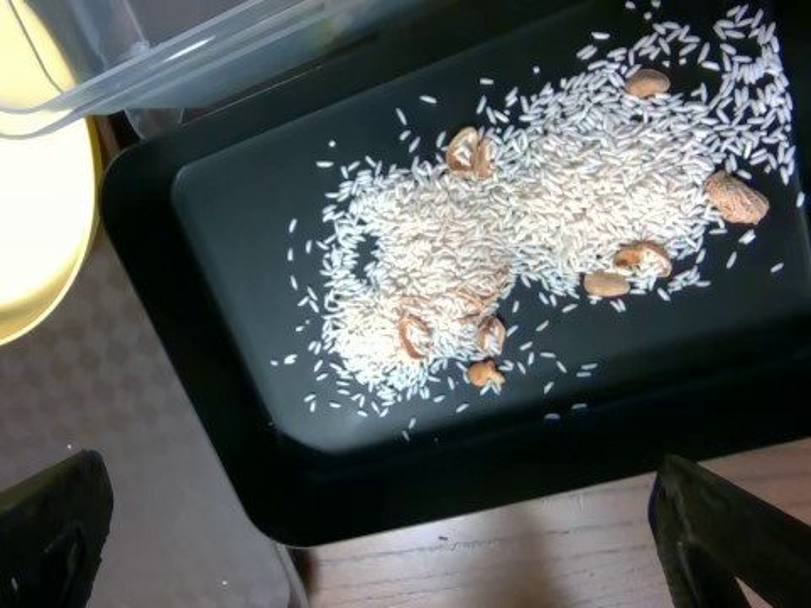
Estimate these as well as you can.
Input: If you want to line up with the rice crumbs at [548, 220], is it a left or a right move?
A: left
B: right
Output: B
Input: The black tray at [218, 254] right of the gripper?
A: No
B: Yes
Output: A
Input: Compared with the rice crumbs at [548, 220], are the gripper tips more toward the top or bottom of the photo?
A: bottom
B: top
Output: A
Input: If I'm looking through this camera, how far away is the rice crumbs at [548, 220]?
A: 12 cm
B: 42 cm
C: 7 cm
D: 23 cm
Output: D
